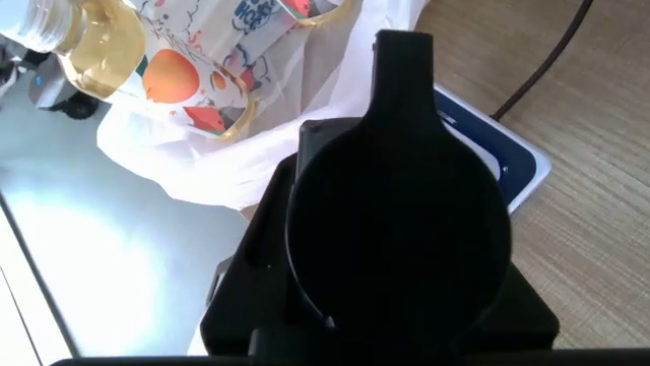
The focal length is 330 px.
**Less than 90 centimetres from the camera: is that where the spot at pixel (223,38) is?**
Yep.

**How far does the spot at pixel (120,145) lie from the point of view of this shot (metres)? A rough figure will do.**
It's about 0.28 metres away.

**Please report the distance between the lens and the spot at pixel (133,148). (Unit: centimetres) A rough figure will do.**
It's roughly 27 centimetres from the lens.

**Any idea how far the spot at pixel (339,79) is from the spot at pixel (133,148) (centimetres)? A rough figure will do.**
18 centimetres

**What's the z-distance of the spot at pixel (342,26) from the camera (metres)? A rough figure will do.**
The camera is 0.31 metres from the spot at pixel (342,26).

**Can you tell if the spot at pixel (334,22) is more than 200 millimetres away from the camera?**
Yep.

